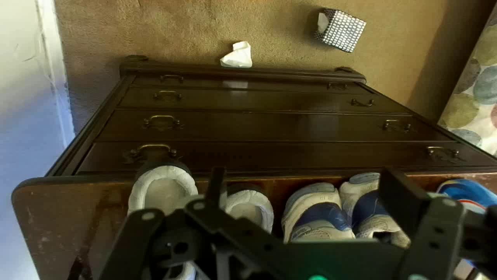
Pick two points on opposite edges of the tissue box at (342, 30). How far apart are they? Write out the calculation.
Real span ≈ 16.0 cm
Opposite edges: (318, 21), (359, 37)
Apparent span = √((359 − 318)² + (37 − 21)²) = 44 px
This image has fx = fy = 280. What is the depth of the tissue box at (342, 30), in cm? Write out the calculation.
Depth = focal length × real span ÷ apparent span = 280 × 16.0 ÷ 44 = 101.8 cm
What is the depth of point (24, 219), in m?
0.389
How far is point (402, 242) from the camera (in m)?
0.429
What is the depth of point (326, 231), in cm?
38.2
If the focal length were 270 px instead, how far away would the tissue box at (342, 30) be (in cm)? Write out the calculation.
Depth = focal length × real span ÷ apparent span = 270 × 16.0 ÷ 44 = 98.2 cm
